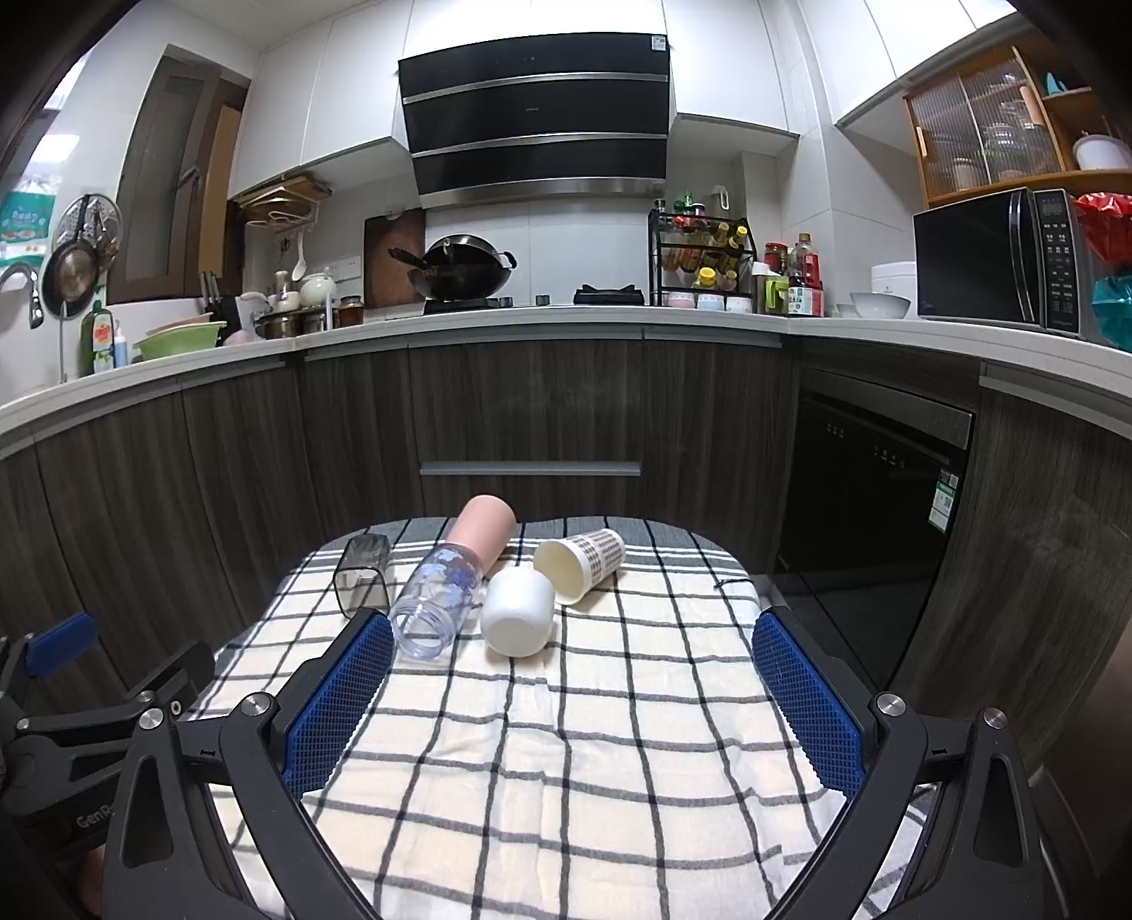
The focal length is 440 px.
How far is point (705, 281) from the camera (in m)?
1.22
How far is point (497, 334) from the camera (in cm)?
100.3
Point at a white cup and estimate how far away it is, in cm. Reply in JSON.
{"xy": [518, 613], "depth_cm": 35.9}
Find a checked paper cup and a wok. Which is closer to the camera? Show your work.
Checked paper cup: pixel (581, 567), depth ≈ 43.4 cm
Wok: pixel (460, 273), depth ≈ 112.5 cm
Depths: 43.4 < 112.5
Closer: checked paper cup
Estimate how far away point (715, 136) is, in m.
1.05
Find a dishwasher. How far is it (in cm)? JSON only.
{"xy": [871, 510], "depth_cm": 66.1}
